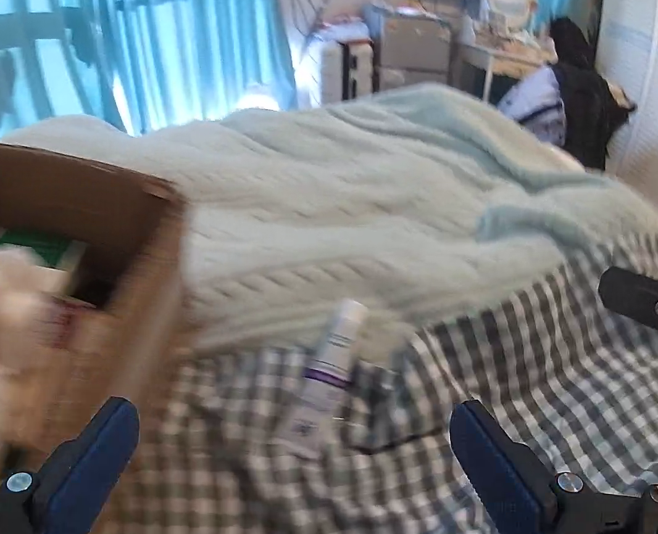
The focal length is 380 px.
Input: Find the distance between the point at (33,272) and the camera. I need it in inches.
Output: 5.2
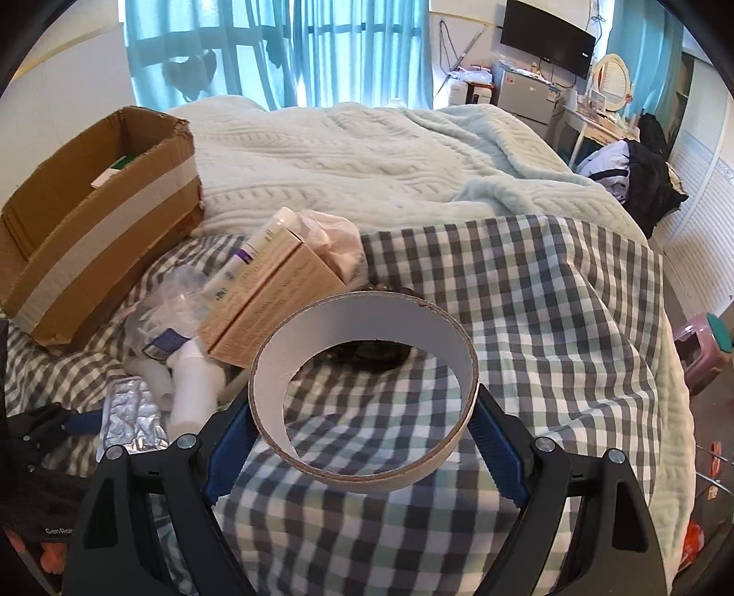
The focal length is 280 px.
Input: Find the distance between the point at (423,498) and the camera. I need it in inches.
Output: 4.0
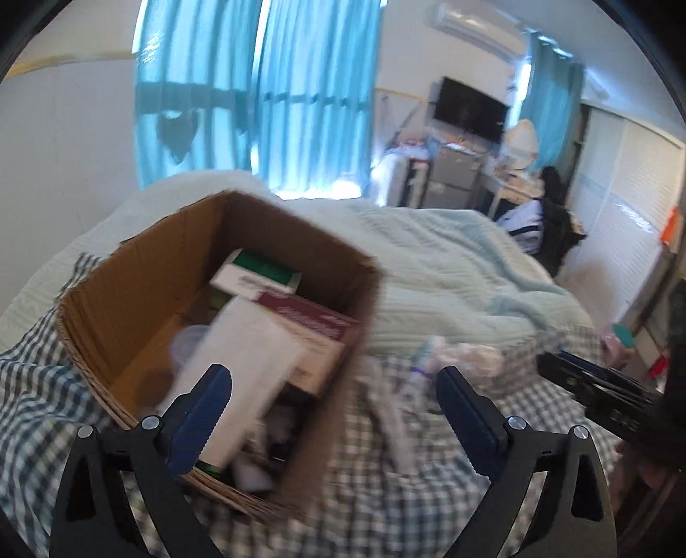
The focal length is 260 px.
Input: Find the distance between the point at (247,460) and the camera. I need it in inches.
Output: 7.3
